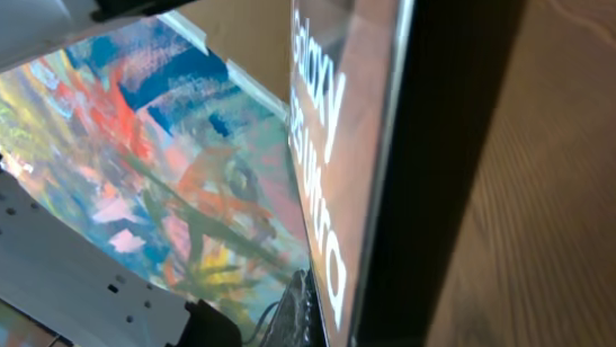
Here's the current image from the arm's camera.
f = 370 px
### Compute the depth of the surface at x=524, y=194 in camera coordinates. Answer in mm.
I'd estimate 327mm.

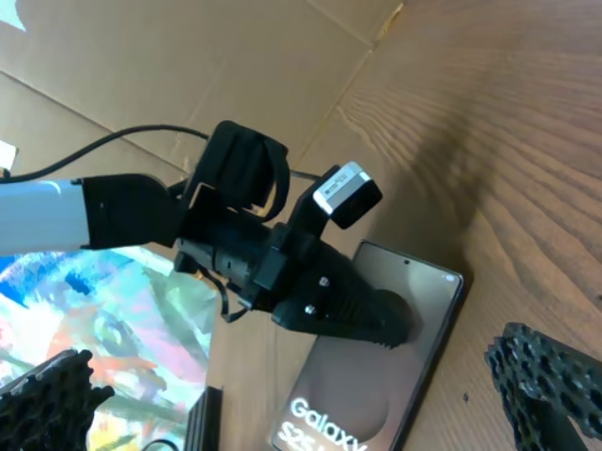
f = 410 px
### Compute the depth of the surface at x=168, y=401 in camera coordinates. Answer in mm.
I'd estimate 1058mm.

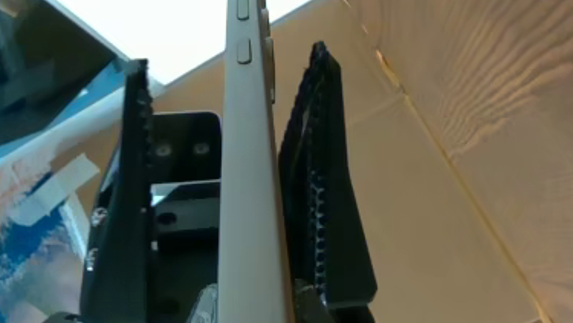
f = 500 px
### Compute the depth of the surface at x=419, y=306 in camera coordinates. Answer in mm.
I'd estimate 777mm.

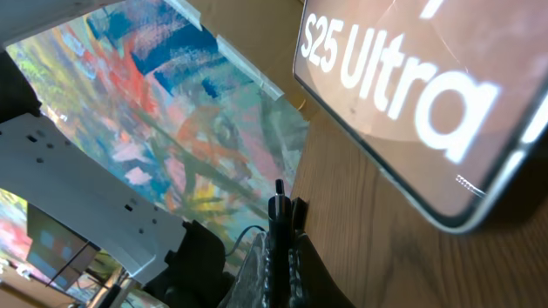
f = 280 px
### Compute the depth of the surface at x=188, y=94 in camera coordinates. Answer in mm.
I'd estimate 895mm.

